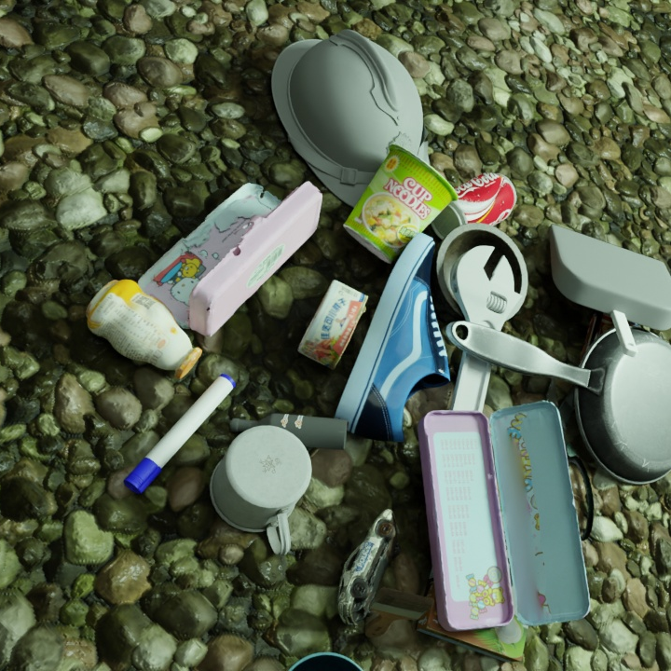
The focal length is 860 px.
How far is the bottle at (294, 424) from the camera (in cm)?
83.8
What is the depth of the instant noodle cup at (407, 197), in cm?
97.2
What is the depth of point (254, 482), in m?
0.756
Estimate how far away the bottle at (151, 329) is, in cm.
82.2
